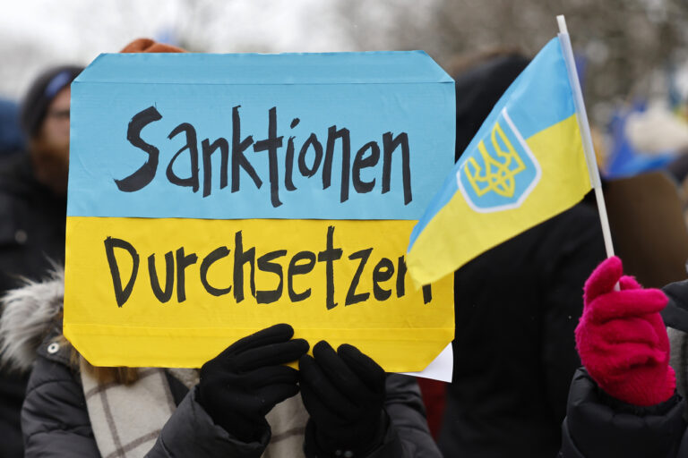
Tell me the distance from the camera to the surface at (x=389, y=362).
approx. 116.9 centimetres
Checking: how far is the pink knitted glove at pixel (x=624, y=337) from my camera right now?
approx. 106.1 centimetres
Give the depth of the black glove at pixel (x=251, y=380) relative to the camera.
approx. 112.4 centimetres
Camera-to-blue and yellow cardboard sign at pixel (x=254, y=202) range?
approx. 119.3 centimetres
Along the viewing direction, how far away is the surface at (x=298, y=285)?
approx. 118.0 centimetres
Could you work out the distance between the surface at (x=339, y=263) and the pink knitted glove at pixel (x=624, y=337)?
approx. 31.5 centimetres
